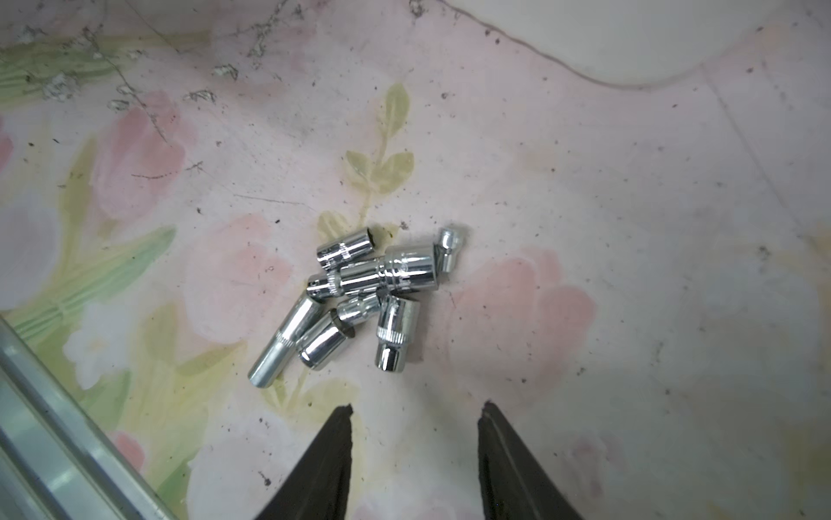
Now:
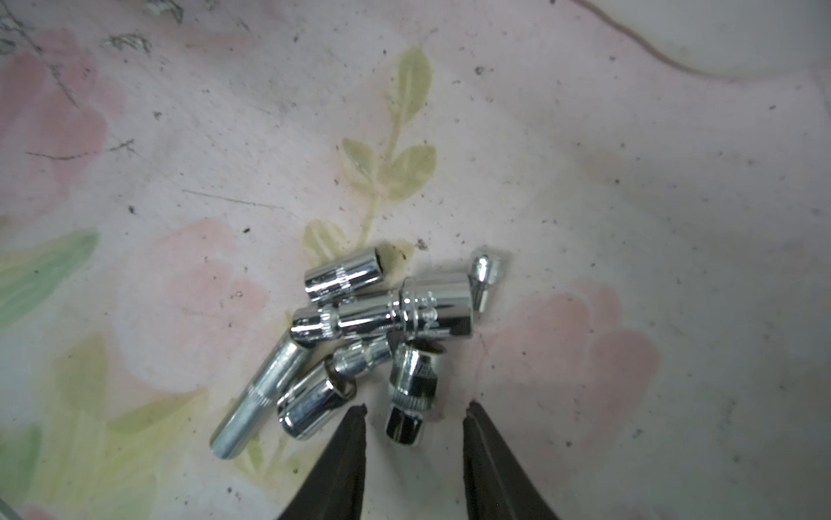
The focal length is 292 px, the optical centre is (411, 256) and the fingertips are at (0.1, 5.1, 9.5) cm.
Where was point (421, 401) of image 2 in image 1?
[402, 335]
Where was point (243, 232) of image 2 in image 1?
[275, 222]
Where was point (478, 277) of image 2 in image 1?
[443, 244]
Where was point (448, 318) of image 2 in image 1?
[416, 272]
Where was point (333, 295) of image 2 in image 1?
[337, 263]
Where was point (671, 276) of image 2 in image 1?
[601, 241]
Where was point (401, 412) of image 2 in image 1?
[387, 346]
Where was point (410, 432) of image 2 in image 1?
[393, 360]
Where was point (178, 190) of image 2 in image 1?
[231, 195]
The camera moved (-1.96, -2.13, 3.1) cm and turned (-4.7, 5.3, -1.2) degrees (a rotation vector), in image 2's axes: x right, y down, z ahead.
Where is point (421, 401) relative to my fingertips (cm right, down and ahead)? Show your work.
Match in image 1: (402, 335)
Lens distortion: small
With the camera's turn undone = (402, 335) rotated by (4.7, -5.3, 1.2) degrees = (374, 310)
Parallax in y = 310 - 401 = -91 px
Pixels from centre = 310 - 256 = 54 px
Depth = (focal length × move down - pixels from centre × move ahead) / parallax = (292 × (-2.13) - 54 × 3.1) / (-91) = (-621.96 - 167.4) / (-91) = -789.36 / (-91) = 8.7 cm
Right of the camera ≈ 0.3 cm
Down from the camera ≈ 4.0 cm
Offset = (right, down, depth) - fingertips = (0.3, 4.0, 8.7) - (0.1, 5.1, 9.5) = (0.2, -1.1, -0.8) cm
Is that point where the fingertips would close? maybe
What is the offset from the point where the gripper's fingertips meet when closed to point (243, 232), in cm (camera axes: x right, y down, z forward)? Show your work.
Match in image 1: (275, 222)
Lens distortion: small
With the camera's turn undone = (275, 222) rotated by (4.7, -5.3, 1.2) degrees = (239, 192)
Parallax in y = 192 - 232 = -40 px
Pixels from centre = 192 - 256 = -64 px
Depth = (focal length × move down - pixels from centre × move ahead) / parallax = (292 × (-2.13) - (-64) × 3.1) / (-40) = (-621.96 - (-198.4)) / (-40) = -423.56 / (-40) = 10.6 cm
Right of the camera = (x - centre x) × depth / focal length = (243 - 411) × 10.6 / 292 = -6.1 cm
Down from the camera = (y - centre y) × depth / focal length = (232 - 256) × 10.6 / 292 = -0.9 cm
Offset = (right, down, depth) - fingertips = (-6.1, -0.9, 10.6) - (0.1, 5.1, 9.5) = (-6.2, -6.0, 1.1) cm
Is that point where the fingertips would close? no
